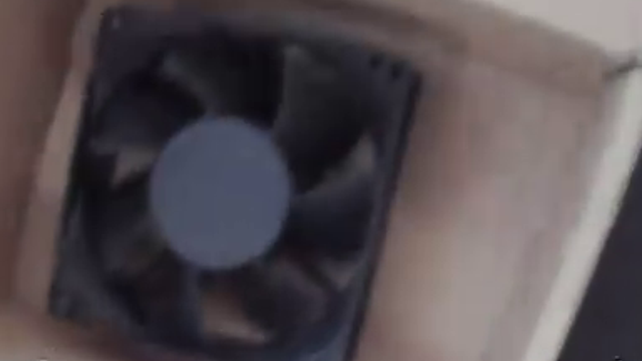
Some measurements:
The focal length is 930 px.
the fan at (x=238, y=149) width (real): 9.4 centimeters
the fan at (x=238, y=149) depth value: 25.5 centimeters
